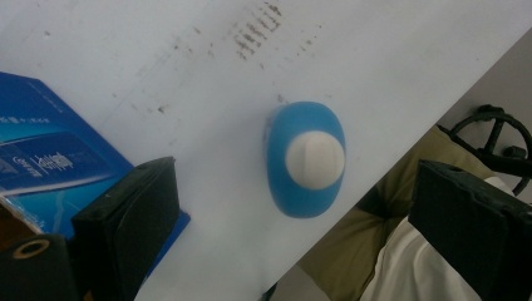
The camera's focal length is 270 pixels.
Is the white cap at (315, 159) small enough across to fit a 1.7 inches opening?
Yes.
